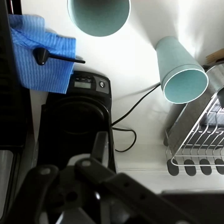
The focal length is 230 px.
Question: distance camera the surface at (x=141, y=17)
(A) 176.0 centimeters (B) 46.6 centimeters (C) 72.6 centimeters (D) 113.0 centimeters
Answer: B

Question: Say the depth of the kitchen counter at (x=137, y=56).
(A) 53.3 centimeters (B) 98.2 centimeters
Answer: A

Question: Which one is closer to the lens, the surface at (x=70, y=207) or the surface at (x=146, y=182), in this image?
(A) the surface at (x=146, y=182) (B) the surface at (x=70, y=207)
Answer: B

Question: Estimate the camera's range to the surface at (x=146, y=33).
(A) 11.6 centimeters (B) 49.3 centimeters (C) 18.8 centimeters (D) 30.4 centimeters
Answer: B

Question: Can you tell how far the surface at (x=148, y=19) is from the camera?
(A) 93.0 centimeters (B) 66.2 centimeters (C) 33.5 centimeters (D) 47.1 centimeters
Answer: D

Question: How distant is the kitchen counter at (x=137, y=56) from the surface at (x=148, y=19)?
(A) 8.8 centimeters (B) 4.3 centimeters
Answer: A

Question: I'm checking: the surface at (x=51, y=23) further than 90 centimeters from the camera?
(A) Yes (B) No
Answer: B

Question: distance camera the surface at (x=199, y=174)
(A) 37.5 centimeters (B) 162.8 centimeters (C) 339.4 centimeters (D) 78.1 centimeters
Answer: D

